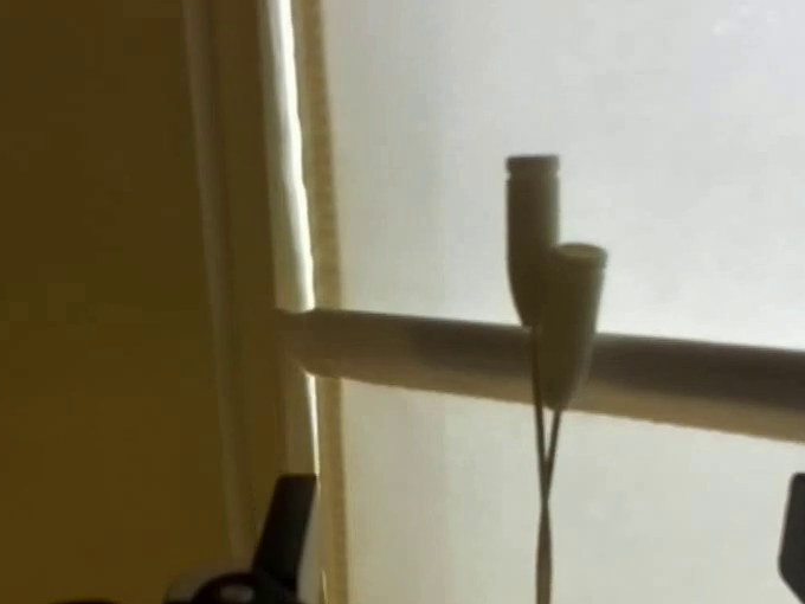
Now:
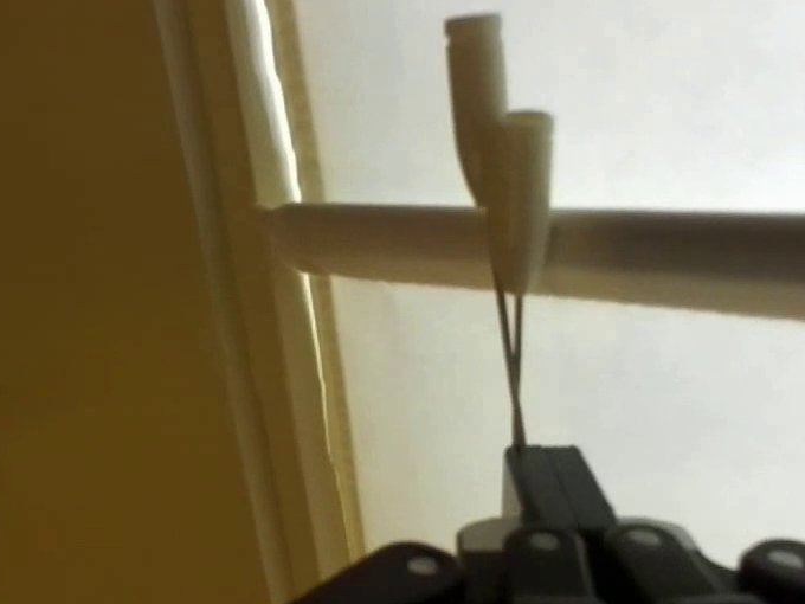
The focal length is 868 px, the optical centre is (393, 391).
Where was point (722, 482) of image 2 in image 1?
[740, 594]
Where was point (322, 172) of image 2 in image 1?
[342, 279]
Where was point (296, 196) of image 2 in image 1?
[311, 299]
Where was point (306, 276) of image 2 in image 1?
[313, 378]
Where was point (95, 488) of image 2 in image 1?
[41, 586]
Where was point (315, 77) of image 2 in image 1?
[343, 187]
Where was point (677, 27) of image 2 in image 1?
[726, 178]
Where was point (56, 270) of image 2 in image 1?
[27, 357]
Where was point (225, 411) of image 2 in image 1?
[218, 512]
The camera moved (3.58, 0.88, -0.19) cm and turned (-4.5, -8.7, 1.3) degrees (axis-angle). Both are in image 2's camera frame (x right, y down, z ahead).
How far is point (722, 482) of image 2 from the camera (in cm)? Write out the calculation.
Match in image 1: (740, 594)
Lens distortion: small
Without the rotation = (740, 594) rotated by (4.5, 8.7, -1.3) degrees = (901, 526)
Disparity in x = 901 − 722 = 179 px
Pixels from centre = 901 − 393 = 508 px
Depth = (focal length × move right − pixels from centre × move ahead) ÷ disparity = (868 × 3.58 − 508 × (-0.19)) ÷ 179 = (3107.44 − (-96.52)) ÷ 179 = 3203.96 ÷ 179 = 17.9 cm
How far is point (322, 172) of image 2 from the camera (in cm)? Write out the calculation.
Match in image 1: (342, 279)
Lens distortion: small
Without the rotation = (342, 279) rotated by (4.5, 8.7, -1.3) degrees = (471, 208)
Disparity in x = 471 − 322 = 149 px
Pixels from centre = 471 − 393 = 78 px
Depth = (focal length × move right − pixels from centre × move ahead) ÷ disparity = (868 × 3.58 − 78 × (-0.19)) ÷ 149 = (3107.44 − (-14.82)) ÷ 149 = 3122.26 ÷ 149 = 21.0 cm
